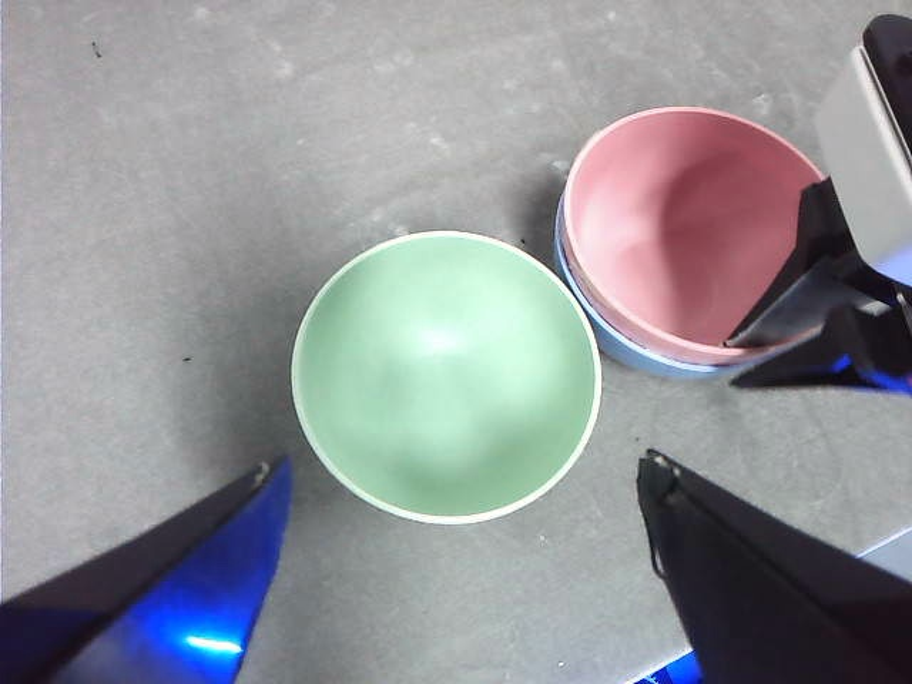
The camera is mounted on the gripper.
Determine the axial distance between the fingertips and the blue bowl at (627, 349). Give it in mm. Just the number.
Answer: 206
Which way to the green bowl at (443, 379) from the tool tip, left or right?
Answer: left
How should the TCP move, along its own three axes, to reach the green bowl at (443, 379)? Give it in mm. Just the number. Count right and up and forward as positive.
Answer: [-14, -88, 247]
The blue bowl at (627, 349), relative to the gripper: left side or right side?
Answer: right
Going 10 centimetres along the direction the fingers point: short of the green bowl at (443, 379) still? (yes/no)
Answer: yes
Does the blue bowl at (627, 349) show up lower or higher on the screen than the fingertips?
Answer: higher
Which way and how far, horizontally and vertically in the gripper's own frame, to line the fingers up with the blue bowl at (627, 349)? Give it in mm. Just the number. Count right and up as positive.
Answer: [85, -52]
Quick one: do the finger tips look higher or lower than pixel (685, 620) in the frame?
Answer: higher
